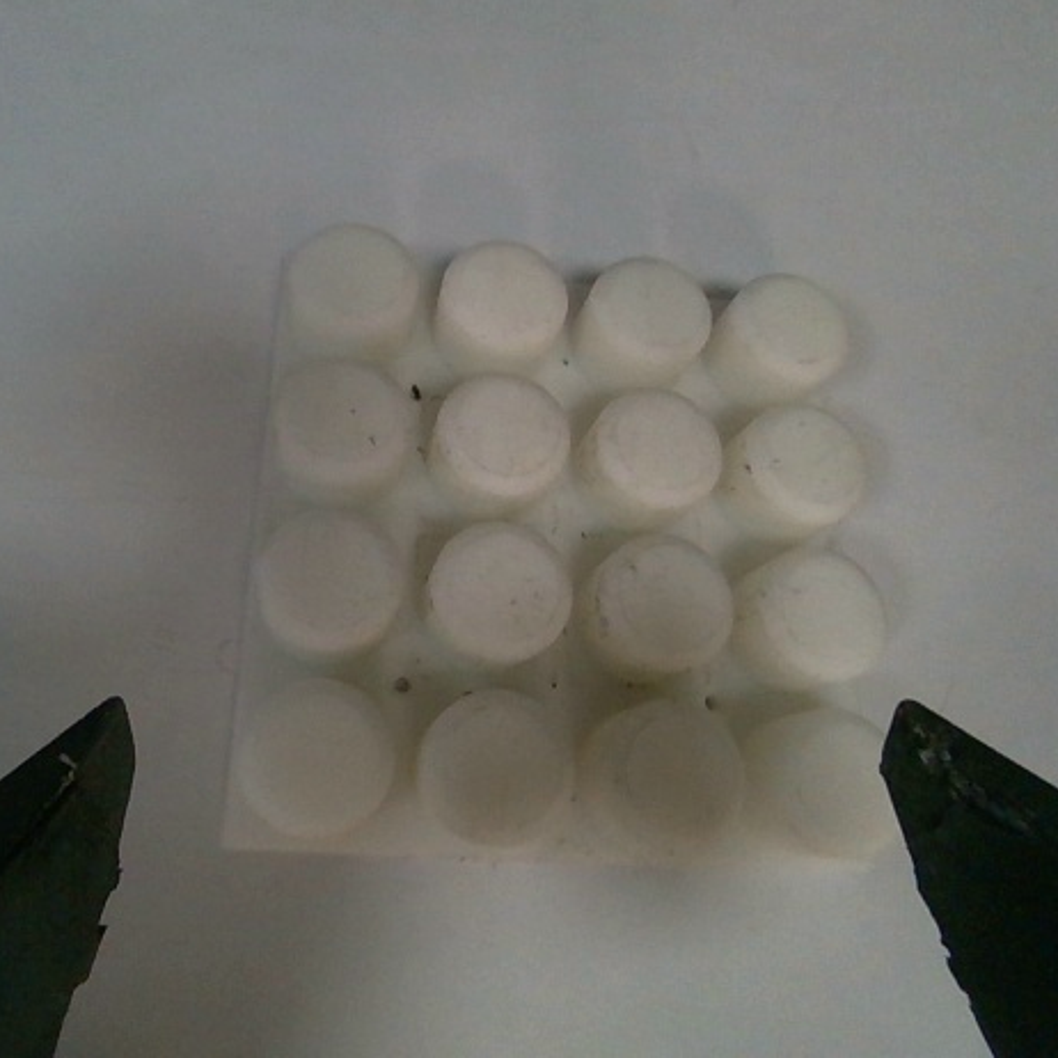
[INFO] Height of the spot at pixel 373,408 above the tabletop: 2 cm
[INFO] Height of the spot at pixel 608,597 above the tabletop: 2 cm
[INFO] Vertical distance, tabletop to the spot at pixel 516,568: 2 cm
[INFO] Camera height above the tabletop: 18 cm
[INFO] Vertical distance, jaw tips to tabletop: 8 cm
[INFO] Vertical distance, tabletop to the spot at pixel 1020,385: 0 cm
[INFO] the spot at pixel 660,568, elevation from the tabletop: 2 cm
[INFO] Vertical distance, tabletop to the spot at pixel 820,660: 2 cm
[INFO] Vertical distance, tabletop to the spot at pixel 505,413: 2 cm
